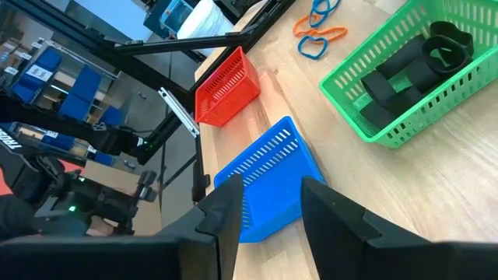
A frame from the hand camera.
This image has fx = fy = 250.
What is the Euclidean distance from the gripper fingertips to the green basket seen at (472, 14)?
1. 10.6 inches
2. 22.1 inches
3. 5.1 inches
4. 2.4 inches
1.
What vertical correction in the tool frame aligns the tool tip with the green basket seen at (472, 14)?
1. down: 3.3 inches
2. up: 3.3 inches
2.
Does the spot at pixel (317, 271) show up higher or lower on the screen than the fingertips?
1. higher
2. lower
2.
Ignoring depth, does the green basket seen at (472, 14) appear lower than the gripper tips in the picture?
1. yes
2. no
2.
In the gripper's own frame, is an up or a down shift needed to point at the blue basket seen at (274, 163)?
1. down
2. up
1.
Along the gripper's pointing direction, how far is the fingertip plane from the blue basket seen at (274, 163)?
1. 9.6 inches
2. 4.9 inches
1.
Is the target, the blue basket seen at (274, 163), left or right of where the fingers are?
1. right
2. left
1.
